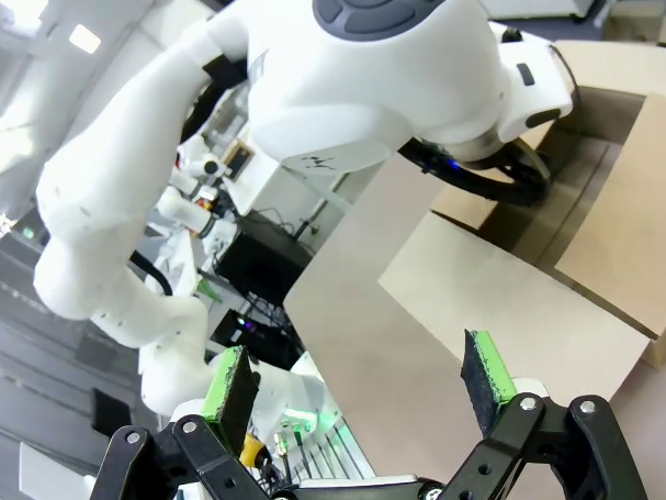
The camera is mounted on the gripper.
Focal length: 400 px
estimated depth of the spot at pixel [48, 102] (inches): 136.6
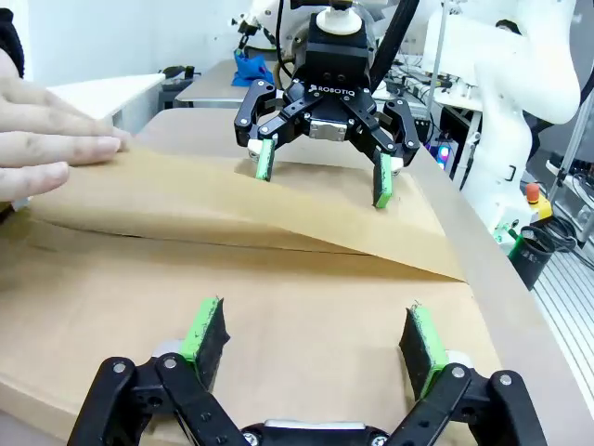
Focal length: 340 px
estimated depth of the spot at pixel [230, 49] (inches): 104.1
